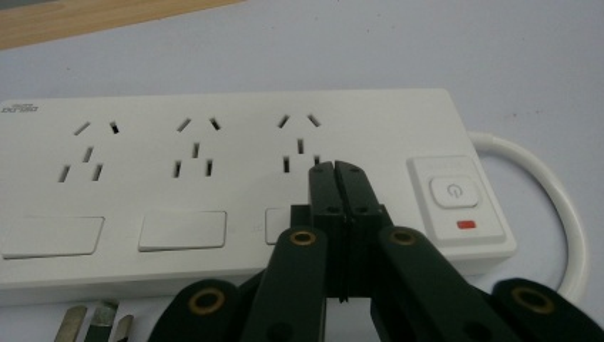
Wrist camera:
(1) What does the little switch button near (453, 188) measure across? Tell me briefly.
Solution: Looks like 1.8 centimetres.
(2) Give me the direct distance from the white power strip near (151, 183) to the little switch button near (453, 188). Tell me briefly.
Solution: Somewhere around 11.8 centimetres.
